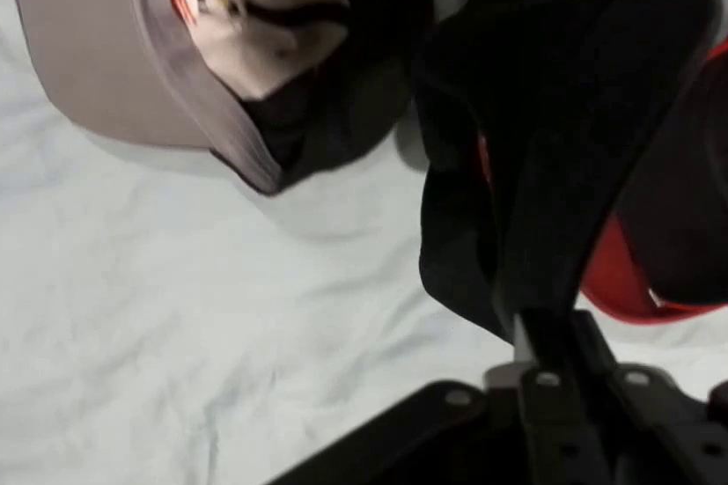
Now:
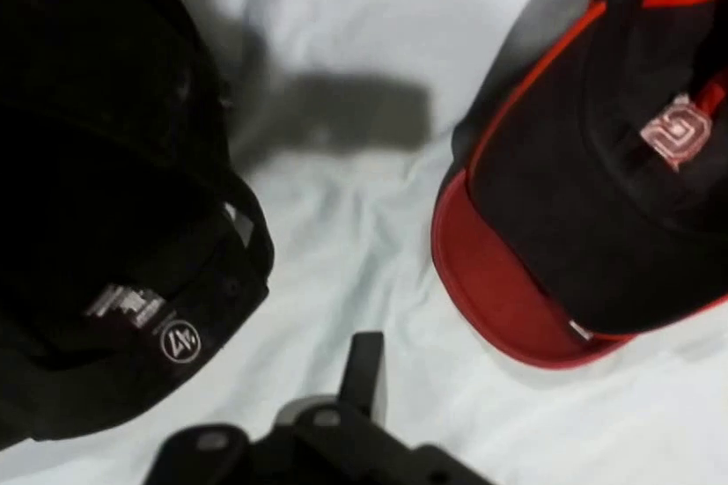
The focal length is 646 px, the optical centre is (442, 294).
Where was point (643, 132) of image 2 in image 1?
out of view
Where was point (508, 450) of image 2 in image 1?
hidden
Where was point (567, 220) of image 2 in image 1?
[668, 205]
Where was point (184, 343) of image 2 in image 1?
moved
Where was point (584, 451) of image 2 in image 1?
hidden
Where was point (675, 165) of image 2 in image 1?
out of view
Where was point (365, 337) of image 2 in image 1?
moved
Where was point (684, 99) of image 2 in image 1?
out of view
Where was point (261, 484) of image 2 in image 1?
on the gripper
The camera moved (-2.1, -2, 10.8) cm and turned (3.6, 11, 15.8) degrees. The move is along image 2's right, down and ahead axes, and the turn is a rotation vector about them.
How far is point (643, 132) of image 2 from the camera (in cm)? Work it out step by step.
In image 1: out of view, so can't triangulate
Depth ~ 36.7 cm
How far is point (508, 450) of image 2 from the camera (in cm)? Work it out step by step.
In image 1: hidden, so can't triangulate
Depth ~ 46.7 cm
